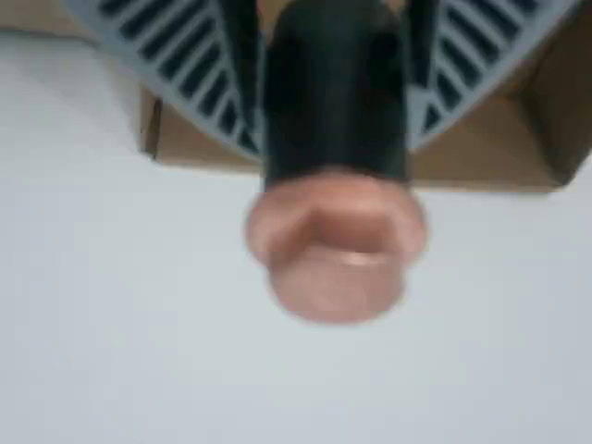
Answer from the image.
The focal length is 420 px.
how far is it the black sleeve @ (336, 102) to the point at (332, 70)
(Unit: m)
Straight line: 0.007 metres.
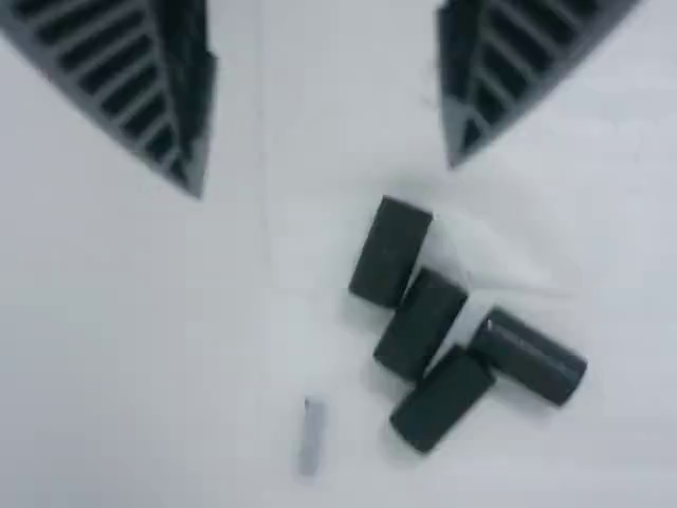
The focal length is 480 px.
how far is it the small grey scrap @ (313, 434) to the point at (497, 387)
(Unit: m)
Straight line: 0.120 metres.
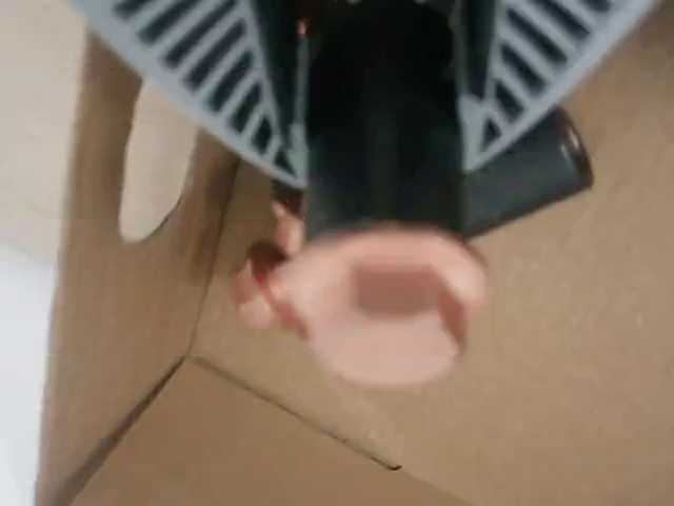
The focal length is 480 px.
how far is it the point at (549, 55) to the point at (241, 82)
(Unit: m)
Straight line: 0.062 metres.
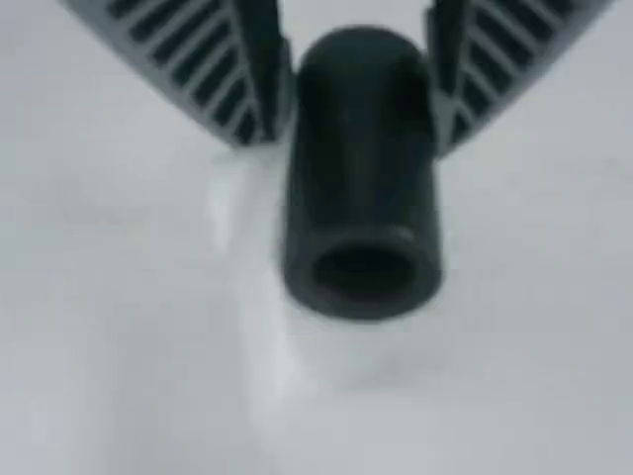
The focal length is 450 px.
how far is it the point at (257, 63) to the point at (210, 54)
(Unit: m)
Straight line: 0.011 metres.
